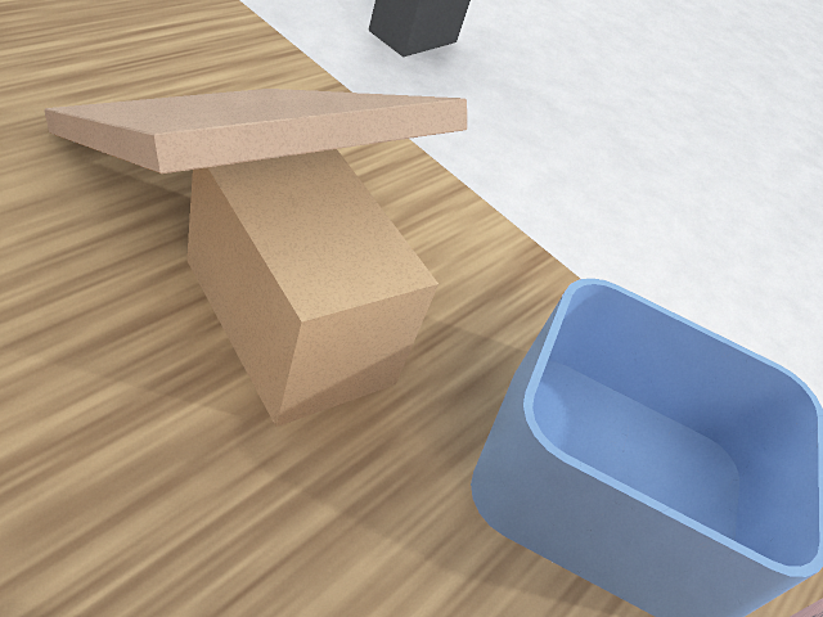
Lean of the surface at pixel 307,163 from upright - 90 deg
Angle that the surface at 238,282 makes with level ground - 90 deg
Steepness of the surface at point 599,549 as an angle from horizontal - 90 deg
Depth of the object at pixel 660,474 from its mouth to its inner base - 2 inches
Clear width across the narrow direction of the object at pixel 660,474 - 3 inches
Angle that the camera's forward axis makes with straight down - 45 deg
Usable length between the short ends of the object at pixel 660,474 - 4 inches
